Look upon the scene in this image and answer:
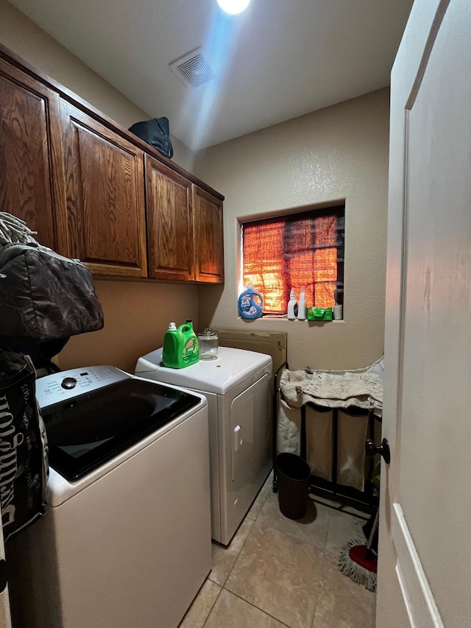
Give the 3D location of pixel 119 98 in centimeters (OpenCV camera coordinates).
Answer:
(-82, -153, 169)

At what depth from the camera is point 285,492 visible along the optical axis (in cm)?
157

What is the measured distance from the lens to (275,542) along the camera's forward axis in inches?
56.1

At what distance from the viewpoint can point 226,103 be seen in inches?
69.7

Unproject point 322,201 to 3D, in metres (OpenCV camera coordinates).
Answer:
(0.69, -0.89, 1.89)

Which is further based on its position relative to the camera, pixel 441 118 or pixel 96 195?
pixel 96 195

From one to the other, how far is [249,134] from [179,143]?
650 millimetres

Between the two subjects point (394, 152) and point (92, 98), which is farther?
point (92, 98)

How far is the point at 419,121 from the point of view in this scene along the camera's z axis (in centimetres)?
54

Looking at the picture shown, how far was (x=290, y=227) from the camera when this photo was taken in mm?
2139

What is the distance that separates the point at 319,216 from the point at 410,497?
196 cm

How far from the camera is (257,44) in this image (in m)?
1.36

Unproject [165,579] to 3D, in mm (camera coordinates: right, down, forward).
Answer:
(-284, 1075, 967)

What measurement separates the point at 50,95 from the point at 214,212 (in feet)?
4.17

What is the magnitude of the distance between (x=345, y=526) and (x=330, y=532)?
0.12 meters

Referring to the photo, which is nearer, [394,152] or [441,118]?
[441,118]

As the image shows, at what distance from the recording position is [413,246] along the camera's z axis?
0.56m

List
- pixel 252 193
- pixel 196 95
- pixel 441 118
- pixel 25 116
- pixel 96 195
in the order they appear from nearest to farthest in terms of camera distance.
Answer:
pixel 441 118 < pixel 25 116 < pixel 96 195 < pixel 196 95 < pixel 252 193

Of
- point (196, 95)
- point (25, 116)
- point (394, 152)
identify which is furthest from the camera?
point (196, 95)

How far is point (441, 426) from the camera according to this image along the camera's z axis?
15.8 inches

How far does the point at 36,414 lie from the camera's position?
604 mm

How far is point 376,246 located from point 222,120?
1.58 m

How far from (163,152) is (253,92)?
77 cm
